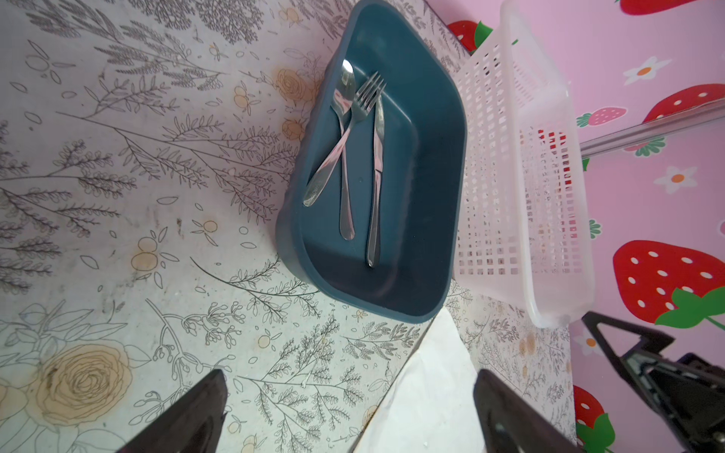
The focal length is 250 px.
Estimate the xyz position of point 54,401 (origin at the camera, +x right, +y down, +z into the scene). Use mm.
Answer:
(-155, 79, 131)

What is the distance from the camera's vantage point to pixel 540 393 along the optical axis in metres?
0.491

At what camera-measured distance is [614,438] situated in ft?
1.895

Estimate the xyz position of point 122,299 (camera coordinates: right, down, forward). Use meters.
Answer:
(-0.136, 0.034, 0.150)

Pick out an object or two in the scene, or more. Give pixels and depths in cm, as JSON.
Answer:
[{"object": "spoon", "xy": [344, 88], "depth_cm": 24.6}]

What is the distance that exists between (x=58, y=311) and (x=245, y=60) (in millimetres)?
201

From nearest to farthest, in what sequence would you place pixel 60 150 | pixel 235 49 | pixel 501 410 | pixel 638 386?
1. pixel 501 410
2. pixel 60 150
3. pixel 235 49
4. pixel 638 386

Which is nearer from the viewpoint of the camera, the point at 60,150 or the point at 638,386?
the point at 60,150

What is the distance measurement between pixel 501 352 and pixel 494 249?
8.94 inches

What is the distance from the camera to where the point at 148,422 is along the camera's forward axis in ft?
0.499

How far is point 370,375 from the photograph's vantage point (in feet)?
0.832

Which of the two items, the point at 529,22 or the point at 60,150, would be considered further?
the point at 529,22

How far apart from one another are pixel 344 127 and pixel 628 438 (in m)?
0.869

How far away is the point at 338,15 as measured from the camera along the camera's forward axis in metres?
0.274

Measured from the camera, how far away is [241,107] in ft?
0.666

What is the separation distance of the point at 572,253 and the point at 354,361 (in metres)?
0.377

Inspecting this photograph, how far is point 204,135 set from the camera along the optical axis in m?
0.185

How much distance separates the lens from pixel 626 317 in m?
0.605
